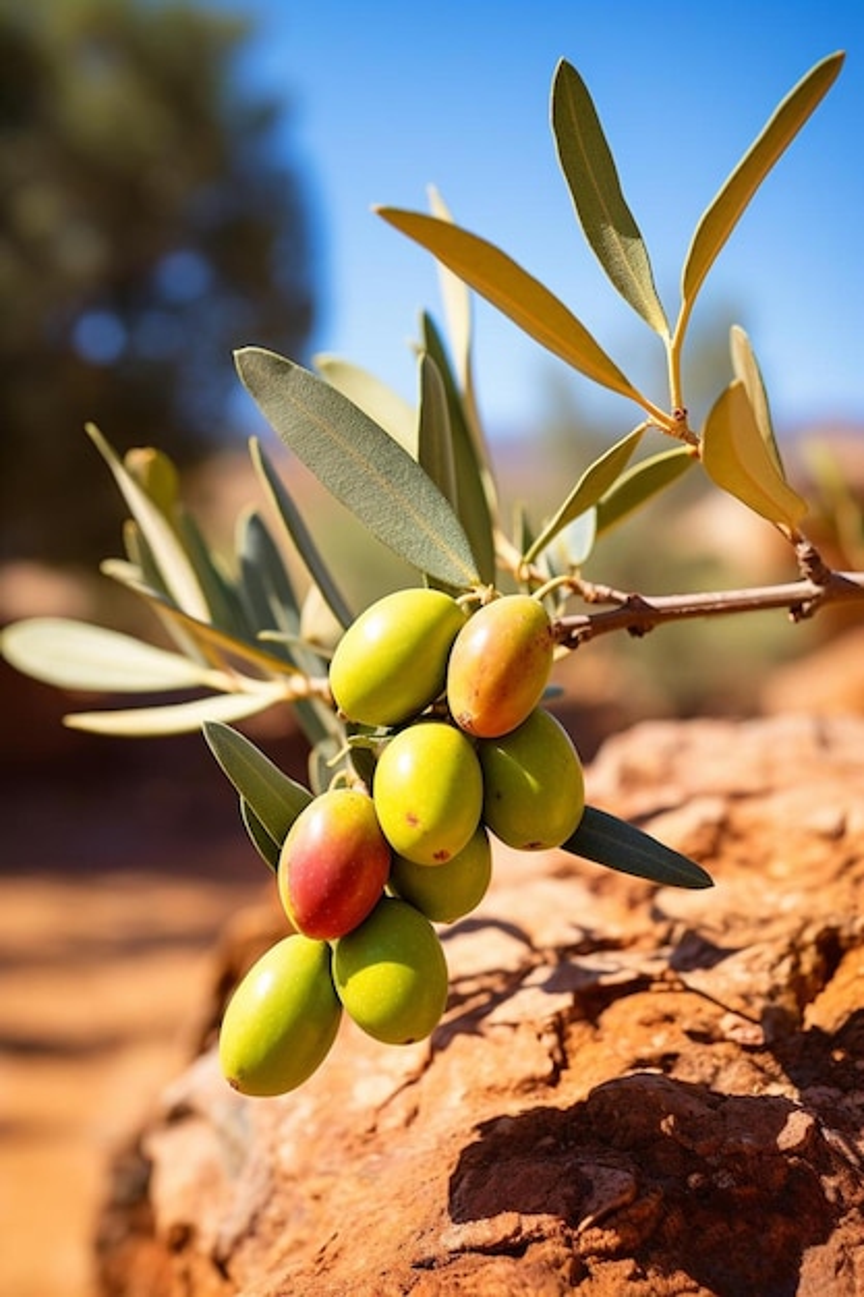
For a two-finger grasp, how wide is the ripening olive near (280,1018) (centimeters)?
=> My estimate is 1.6 cm.
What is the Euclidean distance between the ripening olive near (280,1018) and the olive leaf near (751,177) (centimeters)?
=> That's roughly 13.5 cm.
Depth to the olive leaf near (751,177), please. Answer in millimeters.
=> Looks like 242 mm.
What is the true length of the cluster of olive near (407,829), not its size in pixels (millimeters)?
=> It measures roughly 77 mm.
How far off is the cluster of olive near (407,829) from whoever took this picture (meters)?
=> Approximately 0.235 m.
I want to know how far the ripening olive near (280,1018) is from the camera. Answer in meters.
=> Somewhere near 0.245 m.
